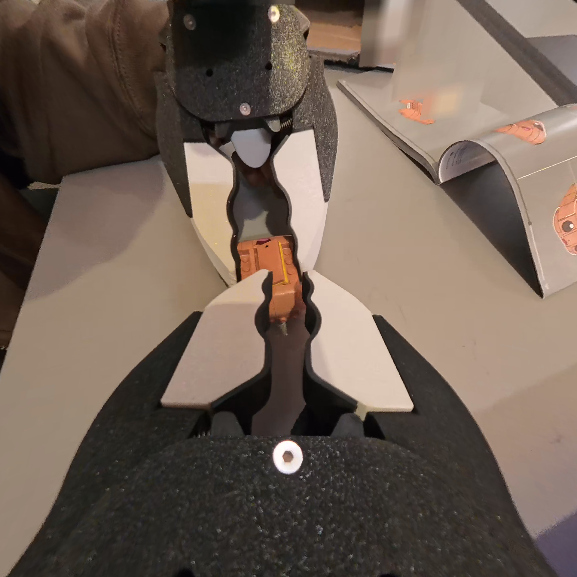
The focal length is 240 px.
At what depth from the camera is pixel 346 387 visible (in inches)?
2.69

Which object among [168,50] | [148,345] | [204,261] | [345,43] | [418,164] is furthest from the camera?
[345,43]

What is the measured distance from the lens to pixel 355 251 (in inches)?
8.28

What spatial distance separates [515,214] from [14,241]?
0.448m

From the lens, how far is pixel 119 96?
0.199 meters

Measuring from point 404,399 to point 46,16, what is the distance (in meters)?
0.338

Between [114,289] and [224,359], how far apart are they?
0.557ft

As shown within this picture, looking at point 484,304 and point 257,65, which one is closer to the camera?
point 257,65

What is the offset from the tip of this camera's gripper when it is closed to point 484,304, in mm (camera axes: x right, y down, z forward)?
(156, 21, 47)

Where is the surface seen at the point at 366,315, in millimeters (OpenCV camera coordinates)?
(30, 11, 95)

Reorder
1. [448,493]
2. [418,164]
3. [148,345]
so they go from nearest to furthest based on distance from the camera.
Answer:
[448,493] < [148,345] < [418,164]

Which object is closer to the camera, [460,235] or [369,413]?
[369,413]

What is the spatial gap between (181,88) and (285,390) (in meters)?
0.185

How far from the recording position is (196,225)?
0.149m

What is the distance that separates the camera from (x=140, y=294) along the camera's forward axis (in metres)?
0.193

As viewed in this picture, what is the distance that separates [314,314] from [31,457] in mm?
199

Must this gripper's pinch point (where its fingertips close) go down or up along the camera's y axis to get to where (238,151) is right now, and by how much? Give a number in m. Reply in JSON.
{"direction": "up", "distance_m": 0.082}

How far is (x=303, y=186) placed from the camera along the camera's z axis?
146 mm

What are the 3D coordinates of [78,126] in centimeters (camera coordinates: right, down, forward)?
(-18.8, -14.4, 21.6)

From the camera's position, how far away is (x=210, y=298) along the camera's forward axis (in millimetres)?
192

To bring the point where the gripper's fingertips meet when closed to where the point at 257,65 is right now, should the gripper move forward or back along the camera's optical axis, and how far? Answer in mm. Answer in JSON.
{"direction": "back", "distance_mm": 21}

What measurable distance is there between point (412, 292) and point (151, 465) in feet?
0.648

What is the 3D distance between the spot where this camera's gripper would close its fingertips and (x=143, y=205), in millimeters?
175

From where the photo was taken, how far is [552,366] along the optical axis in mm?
173

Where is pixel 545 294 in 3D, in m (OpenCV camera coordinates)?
(0.203, 0.005, 0.192)

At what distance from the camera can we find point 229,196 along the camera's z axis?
145 millimetres

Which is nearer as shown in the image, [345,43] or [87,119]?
[87,119]
